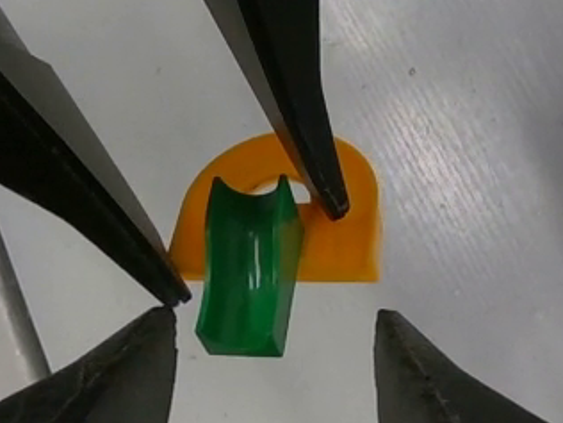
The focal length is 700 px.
Query: At what distance from the camera does the green lego at (250,273) appear?
Options: 510mm | 137mm | 264mm
Result: 137mm
Query: From where this photo was taken, how far away is the orange arch at (346,240)?
Options: 323mm | 153mm
Result: 153mm
Query: Say whether the spot at (456,90) sits closer to the lens than the spot at (91,118) does.
Options: Yes | No
Result: Yes
